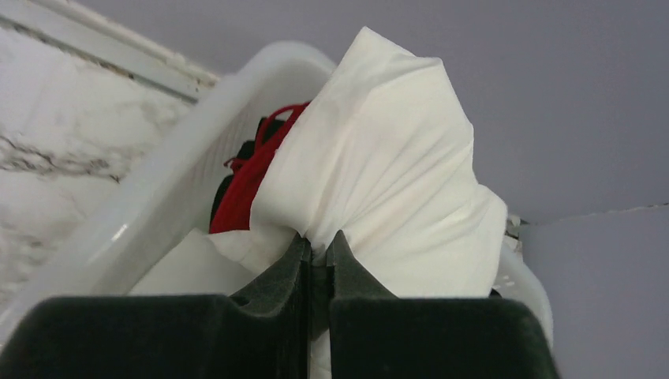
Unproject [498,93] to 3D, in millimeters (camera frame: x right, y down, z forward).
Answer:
(129, -79, 273)

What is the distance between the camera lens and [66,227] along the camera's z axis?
20.5 centimetres

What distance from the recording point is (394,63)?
0.461 ft

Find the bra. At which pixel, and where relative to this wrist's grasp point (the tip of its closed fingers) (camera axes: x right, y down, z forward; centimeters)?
(379, 157), offset (2.3, -3.2, -1.4)

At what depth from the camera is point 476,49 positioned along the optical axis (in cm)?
23.3

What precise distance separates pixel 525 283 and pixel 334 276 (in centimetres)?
29.3

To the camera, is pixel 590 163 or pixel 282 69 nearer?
pixel 282 69

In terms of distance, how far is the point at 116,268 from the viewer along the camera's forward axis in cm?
13.7

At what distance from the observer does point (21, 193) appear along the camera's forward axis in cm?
19.6

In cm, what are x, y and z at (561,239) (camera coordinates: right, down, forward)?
(34.9, 7.4, 52.7)

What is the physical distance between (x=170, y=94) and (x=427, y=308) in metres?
0.276

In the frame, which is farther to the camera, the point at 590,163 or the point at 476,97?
the point at 590,163

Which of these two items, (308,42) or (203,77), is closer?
(308,42)

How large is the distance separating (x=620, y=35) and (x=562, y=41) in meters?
0.031

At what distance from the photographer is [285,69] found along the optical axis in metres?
0.199

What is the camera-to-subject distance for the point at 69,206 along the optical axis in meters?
0.207

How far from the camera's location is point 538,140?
0.330 metres
